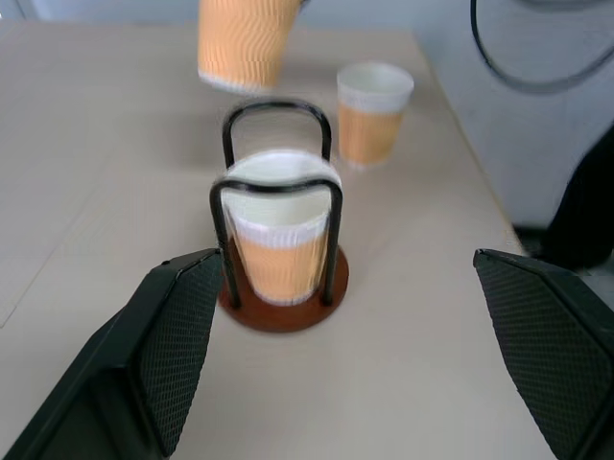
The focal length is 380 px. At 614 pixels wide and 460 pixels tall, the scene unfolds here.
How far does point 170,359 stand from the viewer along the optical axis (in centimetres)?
6.9

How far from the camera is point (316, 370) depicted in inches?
9.51

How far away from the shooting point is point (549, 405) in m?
0.072

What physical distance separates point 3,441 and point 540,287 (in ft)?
0.921

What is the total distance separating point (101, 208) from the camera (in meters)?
0.347

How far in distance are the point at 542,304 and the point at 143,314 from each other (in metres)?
0.076

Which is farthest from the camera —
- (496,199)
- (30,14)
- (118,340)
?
(30,14)

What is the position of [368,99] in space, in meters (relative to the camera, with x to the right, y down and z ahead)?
(0.054, -0.119, 0.334)

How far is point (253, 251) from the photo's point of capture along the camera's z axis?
0.728ft

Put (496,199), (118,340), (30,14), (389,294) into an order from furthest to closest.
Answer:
1. (30,14)
2. (496,199)
3. (389,294)
4. (118,340)

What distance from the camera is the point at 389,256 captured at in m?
0.308

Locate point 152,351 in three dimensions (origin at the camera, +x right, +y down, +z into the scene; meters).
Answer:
(-0.026, 0.020, 0.063)

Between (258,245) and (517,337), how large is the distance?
0.500 ft

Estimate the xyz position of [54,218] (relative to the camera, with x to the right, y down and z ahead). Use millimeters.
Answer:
(-233, -13, 342)

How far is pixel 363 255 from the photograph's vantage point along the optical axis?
308mm

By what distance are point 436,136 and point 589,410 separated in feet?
1.325

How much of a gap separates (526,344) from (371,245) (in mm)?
235

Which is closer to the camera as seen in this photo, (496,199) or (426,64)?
(496,199)

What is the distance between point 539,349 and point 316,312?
0.193m

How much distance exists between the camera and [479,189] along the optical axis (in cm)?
37.0

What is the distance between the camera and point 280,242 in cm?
21.1

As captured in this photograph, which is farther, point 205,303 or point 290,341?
point 290,341

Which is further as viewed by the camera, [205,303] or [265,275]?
[265,275]
